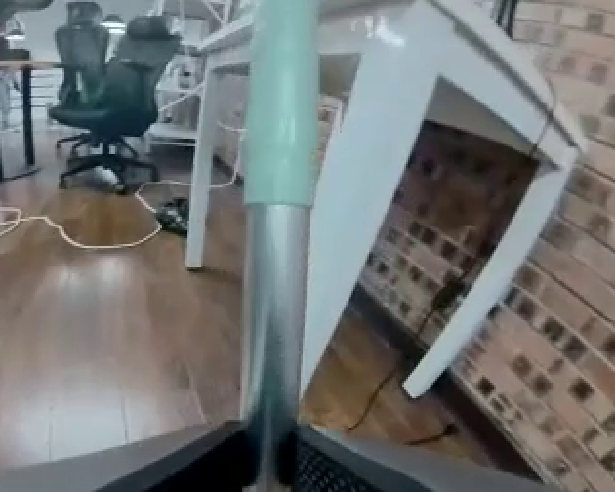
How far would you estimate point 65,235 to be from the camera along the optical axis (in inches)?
39.69

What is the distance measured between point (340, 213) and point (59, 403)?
698 mm

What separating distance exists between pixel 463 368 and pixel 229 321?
709 mm

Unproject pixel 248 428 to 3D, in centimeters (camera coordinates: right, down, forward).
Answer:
(-2.0, 6.6, 9.3)

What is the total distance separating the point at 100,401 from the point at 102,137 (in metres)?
1.704

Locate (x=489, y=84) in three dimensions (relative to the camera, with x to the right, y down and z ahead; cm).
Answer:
(19.8, -17.6, 28.4)

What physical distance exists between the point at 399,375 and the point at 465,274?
0.366 meters

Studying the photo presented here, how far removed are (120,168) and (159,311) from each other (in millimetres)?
1383

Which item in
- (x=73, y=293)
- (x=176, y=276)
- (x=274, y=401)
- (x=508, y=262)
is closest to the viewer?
(x=274, y=401)

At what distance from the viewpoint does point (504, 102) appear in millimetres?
311

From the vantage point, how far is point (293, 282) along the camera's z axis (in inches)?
3.80

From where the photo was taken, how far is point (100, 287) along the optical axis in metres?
0.816

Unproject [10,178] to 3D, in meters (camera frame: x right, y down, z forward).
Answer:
(-1.932, -0.520, 1.376)

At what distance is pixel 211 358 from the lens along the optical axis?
717mm

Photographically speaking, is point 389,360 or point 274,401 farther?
point 389,360

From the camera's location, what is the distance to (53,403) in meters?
0.443

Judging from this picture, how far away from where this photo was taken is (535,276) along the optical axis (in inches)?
24.37

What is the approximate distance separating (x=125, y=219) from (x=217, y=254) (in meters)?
0.530

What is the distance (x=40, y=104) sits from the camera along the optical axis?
262.9 centimetres

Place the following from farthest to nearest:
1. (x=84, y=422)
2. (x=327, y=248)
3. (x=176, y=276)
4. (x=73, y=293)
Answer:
1. (x=176, y=276)
2. (x=73, y=293)
3. (x=84, y=422)
4. (x=327, y=248)

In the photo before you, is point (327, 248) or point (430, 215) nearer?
point (327, 248)

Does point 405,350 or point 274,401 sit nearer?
point 274,401

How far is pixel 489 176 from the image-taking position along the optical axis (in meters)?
0.716
